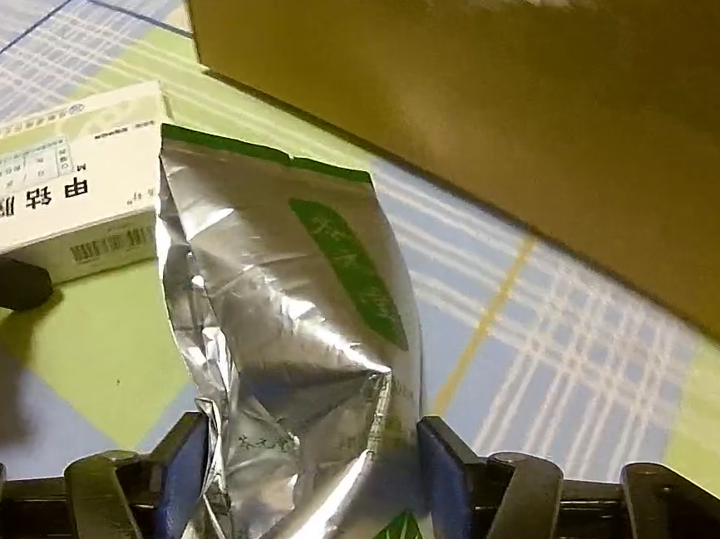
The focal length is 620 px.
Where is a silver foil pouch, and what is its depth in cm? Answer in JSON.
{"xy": [283, 273], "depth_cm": 12.6}
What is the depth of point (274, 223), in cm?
13.6
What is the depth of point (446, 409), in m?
0.185
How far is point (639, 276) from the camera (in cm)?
19.5
